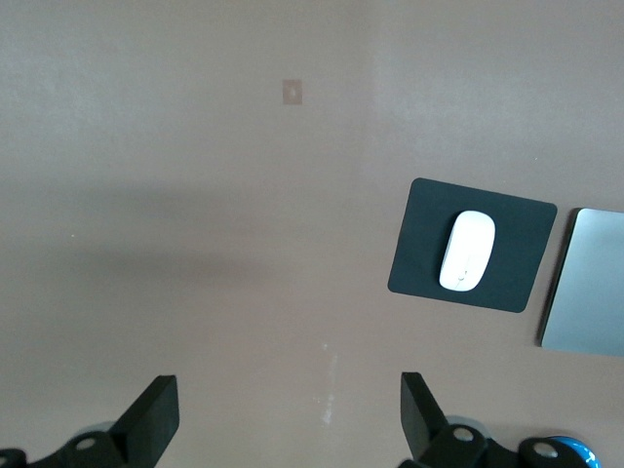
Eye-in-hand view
hand lateral shift for the mouse: right 22 cm
Gripper-view vertical move to the mouse: up
the mouse along-axis offset from fingertips: 34 cm
